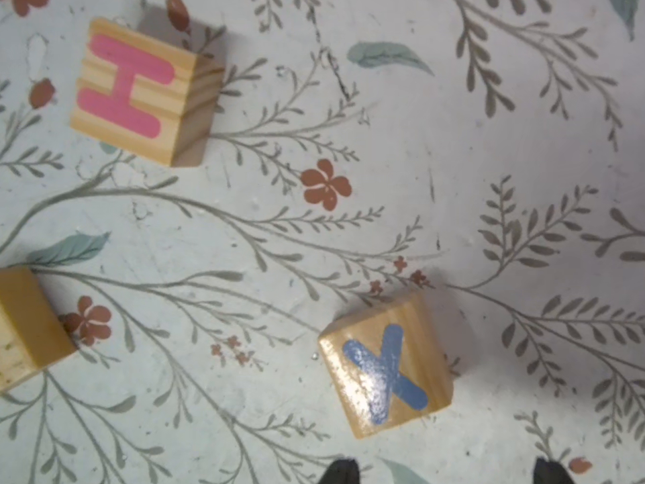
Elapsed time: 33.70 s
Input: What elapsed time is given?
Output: 33.70 s
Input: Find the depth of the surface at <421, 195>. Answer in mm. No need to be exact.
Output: approx. 129 millimeters
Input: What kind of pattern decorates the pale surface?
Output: It has a botanical pattern of leafy branches and small reddish-brown flowers.
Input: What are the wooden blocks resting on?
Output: A pale, floral-patterned surface
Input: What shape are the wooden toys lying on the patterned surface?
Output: Cubes
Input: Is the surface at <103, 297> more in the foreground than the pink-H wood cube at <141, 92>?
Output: no
